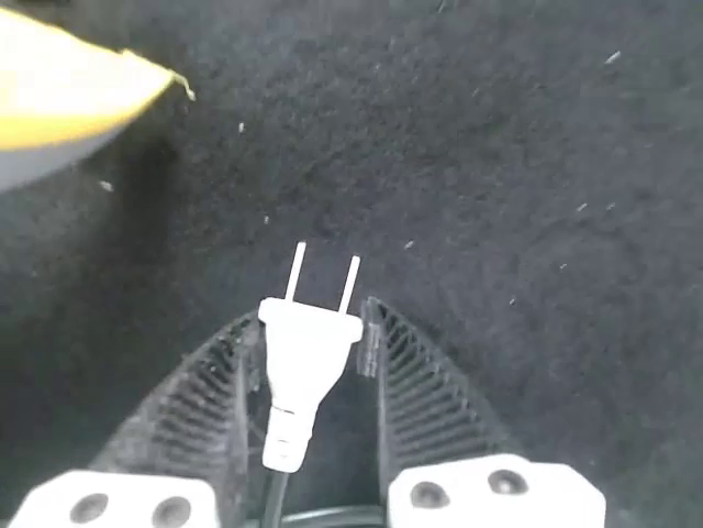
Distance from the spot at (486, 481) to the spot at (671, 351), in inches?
4.5
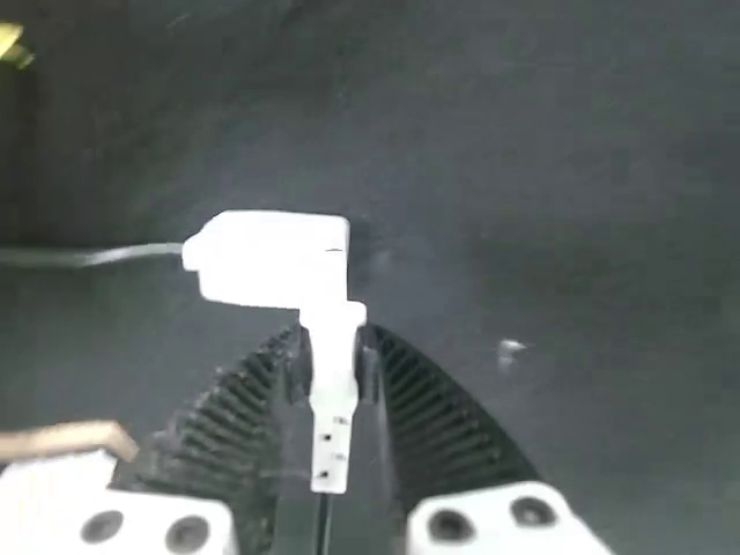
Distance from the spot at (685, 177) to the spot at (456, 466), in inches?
6.1
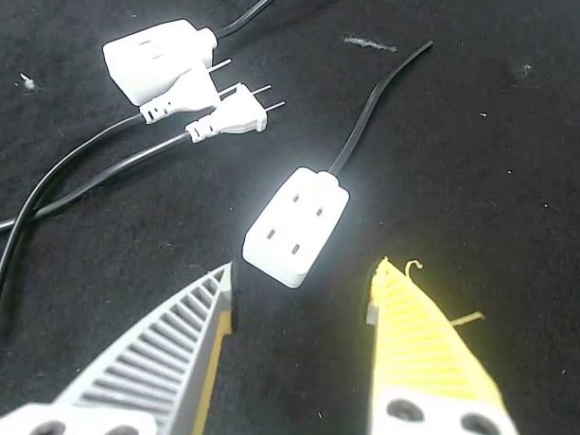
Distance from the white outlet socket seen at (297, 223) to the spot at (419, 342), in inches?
3.6
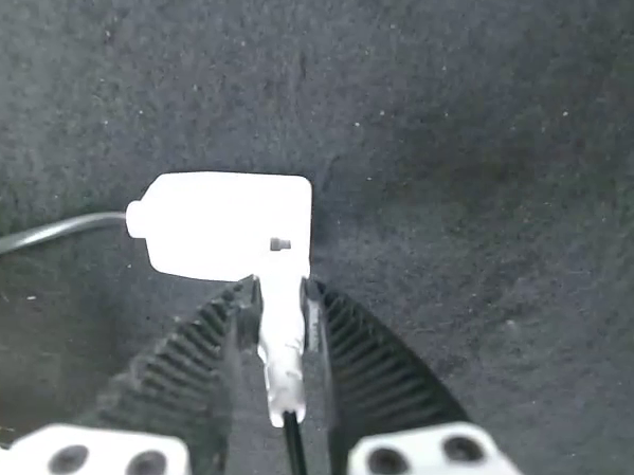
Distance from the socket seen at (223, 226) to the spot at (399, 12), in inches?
3.0
